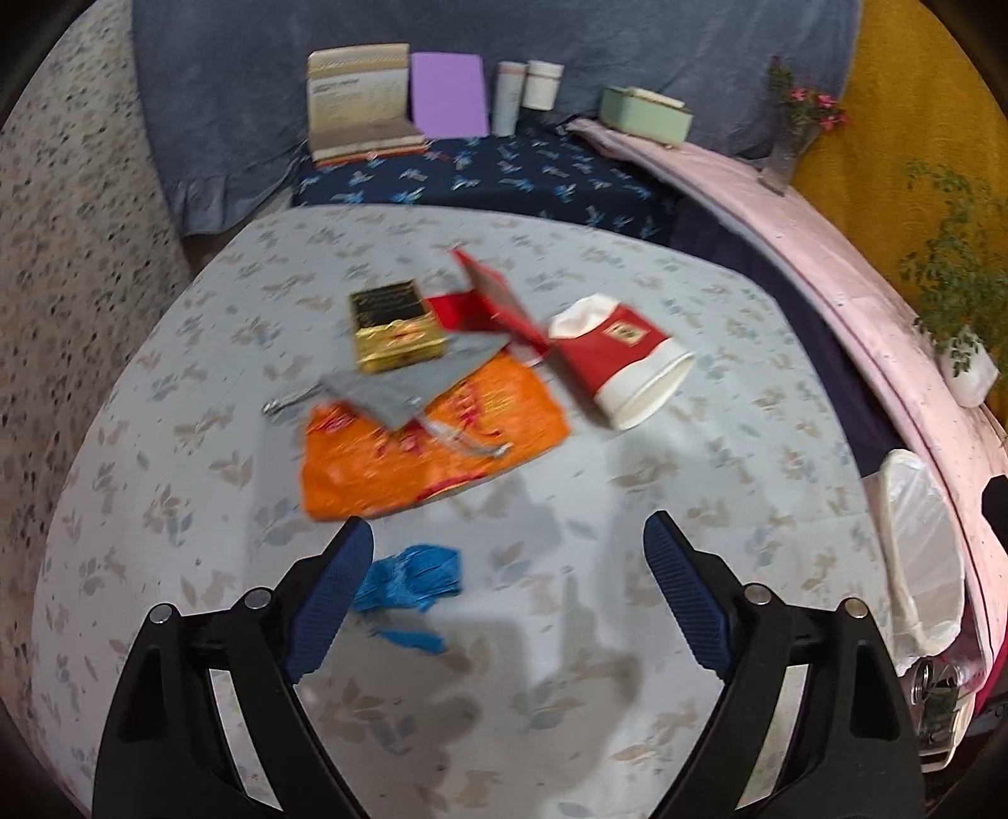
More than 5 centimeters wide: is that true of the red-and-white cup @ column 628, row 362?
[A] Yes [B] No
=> A
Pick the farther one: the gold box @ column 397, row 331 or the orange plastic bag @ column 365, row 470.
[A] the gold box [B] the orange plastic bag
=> A
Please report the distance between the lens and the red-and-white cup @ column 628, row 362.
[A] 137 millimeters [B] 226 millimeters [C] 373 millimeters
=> B
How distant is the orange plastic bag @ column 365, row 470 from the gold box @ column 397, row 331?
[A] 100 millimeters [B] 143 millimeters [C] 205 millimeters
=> A
